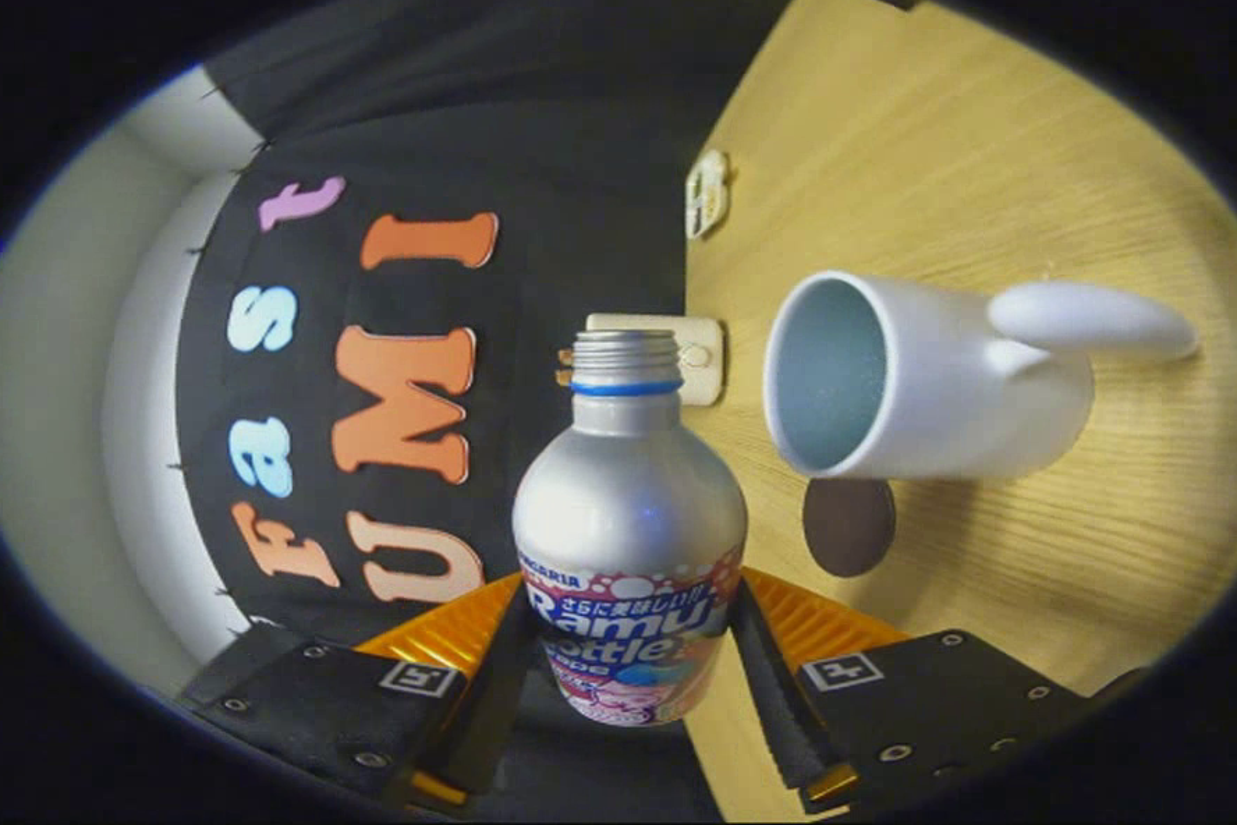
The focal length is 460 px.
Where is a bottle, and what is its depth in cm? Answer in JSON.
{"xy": [633, 506], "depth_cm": 9.9}
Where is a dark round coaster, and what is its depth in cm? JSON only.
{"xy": [843, 555], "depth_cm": 20.8}
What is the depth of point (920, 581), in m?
0.14
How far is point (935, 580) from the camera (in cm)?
13.5
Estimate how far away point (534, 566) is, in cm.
10.8
